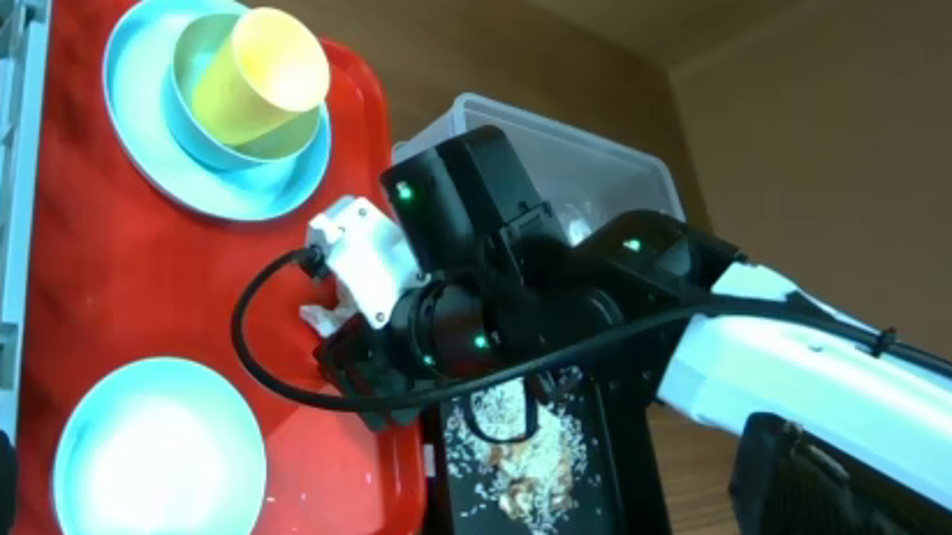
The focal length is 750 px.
From the camera's view, if the gripper moved a little rightward, would the space between it and the yellow cup get smaller or larger?
A: larger B: smaller
A
If a tag for the gripper must sit beside it facing the yellow cup, should it go on the gripper's left or right side?
A: right B: left
B
